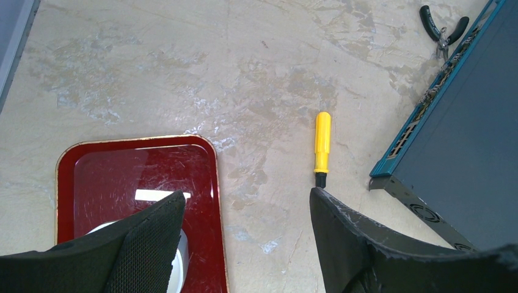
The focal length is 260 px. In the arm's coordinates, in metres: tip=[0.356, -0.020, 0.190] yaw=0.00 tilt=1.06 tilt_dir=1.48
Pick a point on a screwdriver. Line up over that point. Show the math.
Screwdriver: pixel (322, 127)
Spot straight below the gripper: (231, 201)
Gap right in the picture ≈ 0.114 m
Gap up in the picture ≈ 0.093 m
Picture right, in the arm's axes = (cos(yaw), sin(yaw)) = (cos(0.00), sin(0.00)) = (1.000, 0.000)
Picture up, in the arm's axes = (-sin(yaw), cos(yaw)) = (0.000, 1.000)
Move = gap right × picture right + gap up × picture up = 0.114 × (1.000, 0.000) + 0.093 × (0.000, 1.000) = (0.114, 0.093) m
Goal = tip + move = (0.356, -0.020) + (0.114, 0.093) = (0.470, 0.073) m
Distance to move = √(0.114² + 0.093²) = 0.147 m
Lined up already (within 0.02 m)? 0.147 ≥ 0.02, so no
